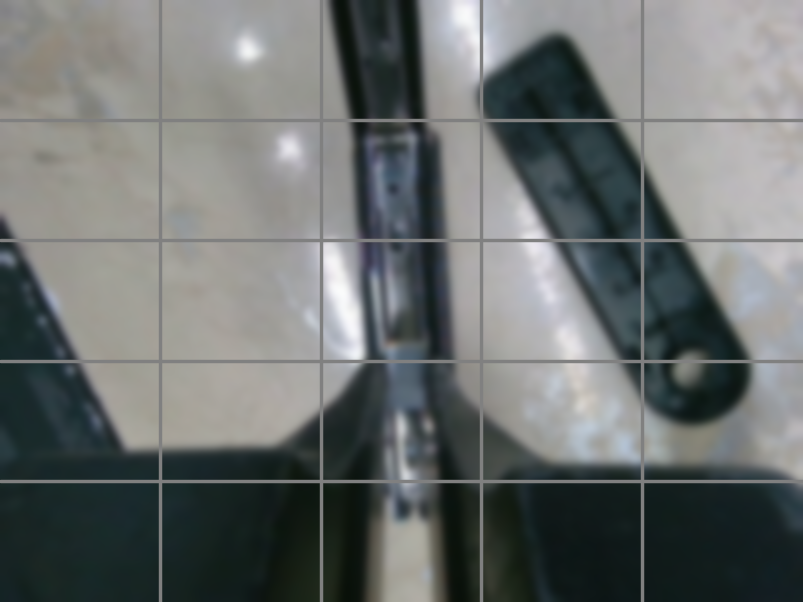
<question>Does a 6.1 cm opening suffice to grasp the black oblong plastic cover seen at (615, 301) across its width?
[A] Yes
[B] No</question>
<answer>A</answer>
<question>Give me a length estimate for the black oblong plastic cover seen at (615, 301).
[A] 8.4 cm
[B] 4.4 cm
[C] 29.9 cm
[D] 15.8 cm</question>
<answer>D</answer>
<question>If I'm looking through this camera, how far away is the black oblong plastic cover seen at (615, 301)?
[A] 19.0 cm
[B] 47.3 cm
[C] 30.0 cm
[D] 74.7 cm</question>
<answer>A</answer>
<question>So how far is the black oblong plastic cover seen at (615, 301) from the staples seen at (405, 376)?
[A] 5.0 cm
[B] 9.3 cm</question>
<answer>B</answer>
